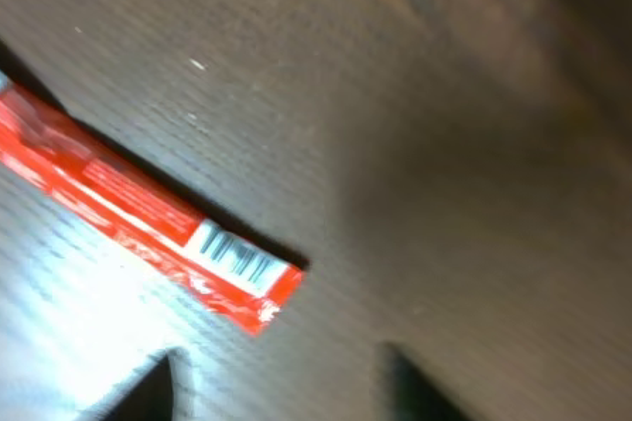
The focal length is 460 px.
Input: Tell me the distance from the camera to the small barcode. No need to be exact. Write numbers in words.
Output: six inches
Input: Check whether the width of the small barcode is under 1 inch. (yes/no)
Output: yes
